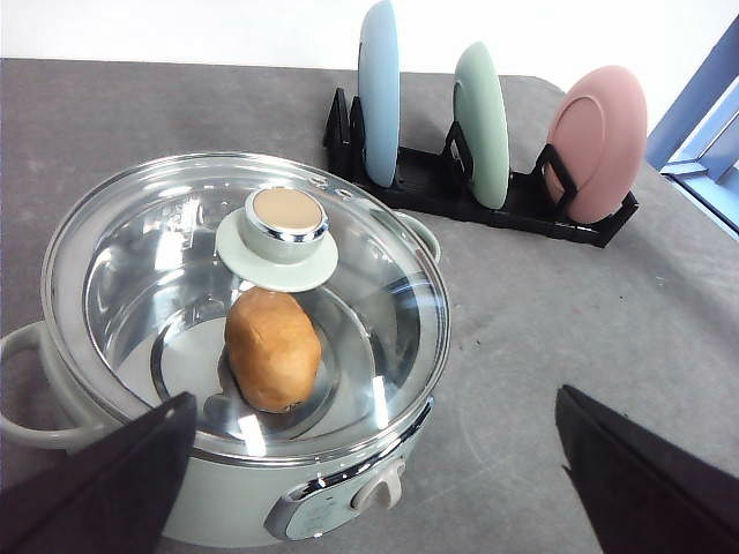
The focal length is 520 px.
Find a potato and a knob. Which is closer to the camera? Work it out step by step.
Potato: pixel (273, 349), depth ≈ 33.9 cm
Knob: pixel (285, 221), depth ≈ 28.4 cm
Compare the depths: 28.4 < 33.9
Closer to the camera: knob
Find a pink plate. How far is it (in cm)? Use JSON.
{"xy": [595, 139], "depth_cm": 65.5}
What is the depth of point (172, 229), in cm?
37.6
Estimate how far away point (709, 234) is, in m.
0.89
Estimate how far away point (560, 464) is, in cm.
47.3
